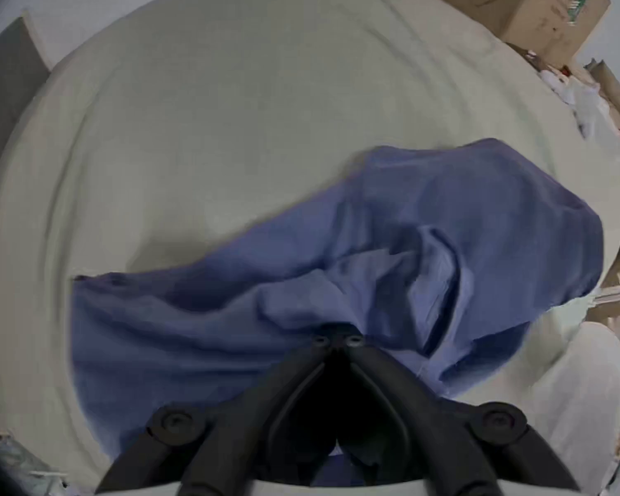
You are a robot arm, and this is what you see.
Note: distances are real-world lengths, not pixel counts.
**Find the distance between point column 492, row 106 and point column 321, row 115. No need to be exact.**
23 centimeters

**Find the distance between point column 178, row 242 and point column 324, row 235. No need to be exact.**
10 centimeters

**Find the distance between point column 448, row 253 and point column 308, row 64. No need to be exact.**
23 centimeters

**Please tell me the depth of point column 178, row 242 as seen from the camera. No need to be exact.**
15 centimeters

**How far back from the lens is point column 236, row 149? No need to be exact.**
17 centimeters

**I'd like the distance from the camera to point column 308, row 64. No need to be exact.**
20 centimeters

**Is point column 321, row 115 less than 24 centimeters out from the lens? Write 1 for yes and 0 for no.**
1

**From where this photo was taken, how far away is point column 492, row 106? No need to be exact.**
20 centimeters

